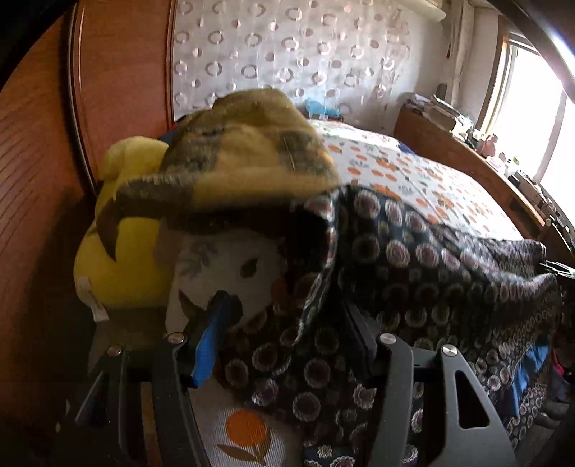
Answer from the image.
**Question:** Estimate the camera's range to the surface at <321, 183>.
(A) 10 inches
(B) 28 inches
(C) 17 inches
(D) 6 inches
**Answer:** D

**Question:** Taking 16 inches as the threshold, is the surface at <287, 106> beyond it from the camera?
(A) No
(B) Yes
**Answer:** A

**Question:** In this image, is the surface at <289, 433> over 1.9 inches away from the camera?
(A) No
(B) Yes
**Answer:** B

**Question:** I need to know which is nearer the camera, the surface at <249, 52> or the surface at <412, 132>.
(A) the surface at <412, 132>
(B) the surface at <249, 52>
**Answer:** B

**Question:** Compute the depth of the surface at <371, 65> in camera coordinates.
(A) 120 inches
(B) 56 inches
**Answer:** B

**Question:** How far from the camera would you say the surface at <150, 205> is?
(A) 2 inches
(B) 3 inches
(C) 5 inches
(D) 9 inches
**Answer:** C

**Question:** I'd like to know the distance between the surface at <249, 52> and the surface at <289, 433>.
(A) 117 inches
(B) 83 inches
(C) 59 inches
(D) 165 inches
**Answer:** B

